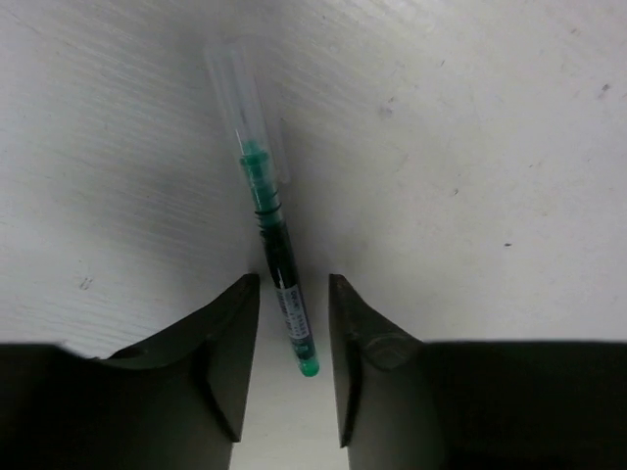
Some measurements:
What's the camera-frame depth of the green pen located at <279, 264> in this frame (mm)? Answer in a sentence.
In camera coordinates, the green pen located at <279, 264> has a depth of 138 millimeters.
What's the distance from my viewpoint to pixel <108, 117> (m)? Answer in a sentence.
The camera sees pixel <108, 117> at a depth of 0.108 meters.
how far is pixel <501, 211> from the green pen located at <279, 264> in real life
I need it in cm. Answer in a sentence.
Going straight from the green pen located at <279, 264> to pixel <501, 211> covers 8.6 centimeters.
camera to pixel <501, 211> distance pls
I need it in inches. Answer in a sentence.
In this image, the depth of pixel <501, 211> is roughly 5.7 inches.
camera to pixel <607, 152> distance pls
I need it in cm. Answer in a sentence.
Relative to the camera, pixel <607, 152> sits at a depth of 13.5 centimeters.
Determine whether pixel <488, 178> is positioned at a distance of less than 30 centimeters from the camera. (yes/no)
yes
